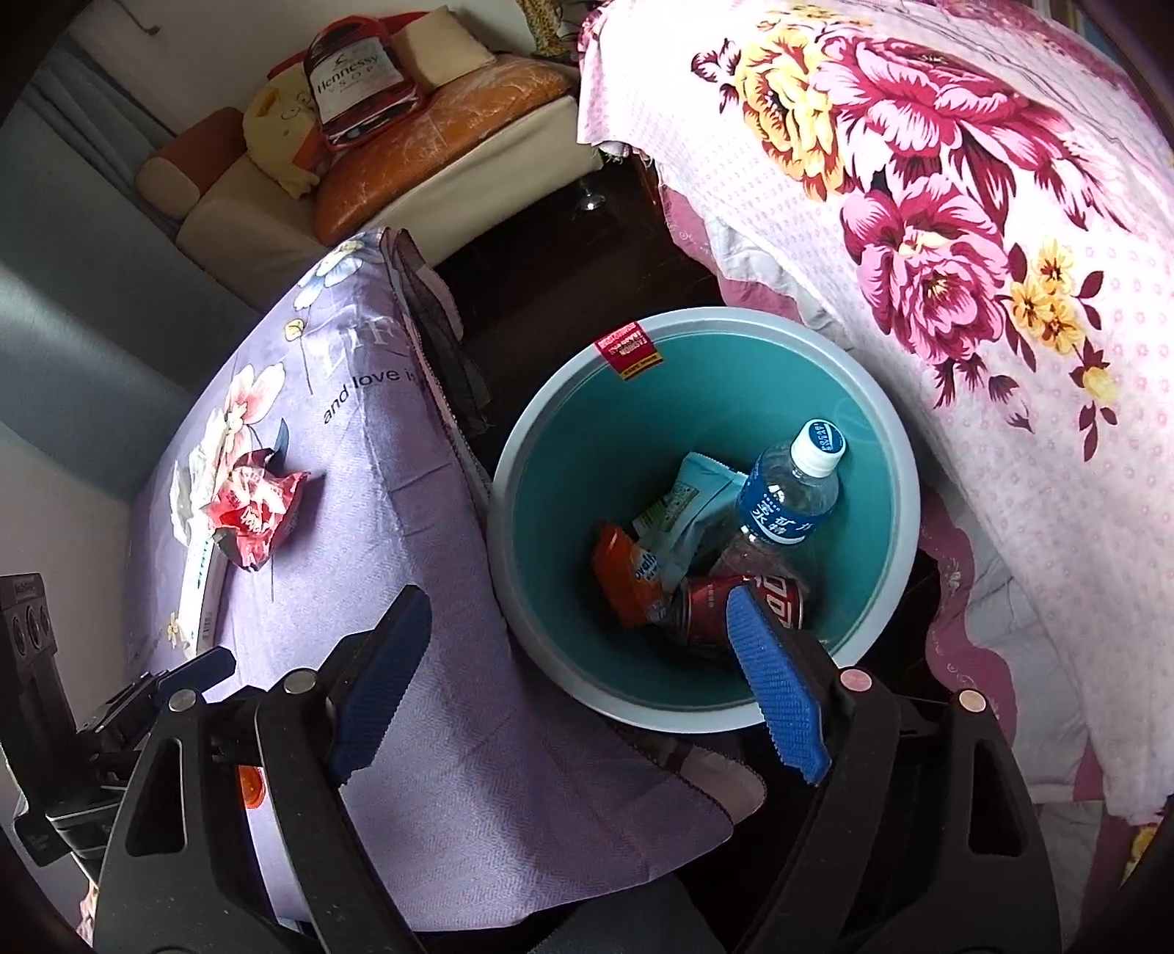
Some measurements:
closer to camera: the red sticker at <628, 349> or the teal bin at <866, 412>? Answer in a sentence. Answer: Comparing how far the red sticker at <628, 349> and the teal bin at <866, 412> are from the camera, the nearer is the teal bin.
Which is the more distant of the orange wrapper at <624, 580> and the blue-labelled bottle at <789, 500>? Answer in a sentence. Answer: Ranking the orange wrapper at <624, 580> and the blue-labelled bottle at <789, 500> by depth, the farther comes out as the orange wrapper.
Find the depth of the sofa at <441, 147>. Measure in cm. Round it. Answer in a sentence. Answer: The z-distance from the camera to the sofa at <441, 147> is 71cm.
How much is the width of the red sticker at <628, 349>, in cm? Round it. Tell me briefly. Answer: The width of the red sticker at <628, 349> is 3cm.
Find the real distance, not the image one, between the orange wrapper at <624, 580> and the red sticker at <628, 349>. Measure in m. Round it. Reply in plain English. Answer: Straight-line distance, the orange wrapper at <624, 580> to the red sticker at <628, 349>: 0.16m.
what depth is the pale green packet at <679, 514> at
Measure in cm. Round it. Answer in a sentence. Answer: Seen from the camera, the pale green packet at <679, 514> lies at a depth of 35cm.
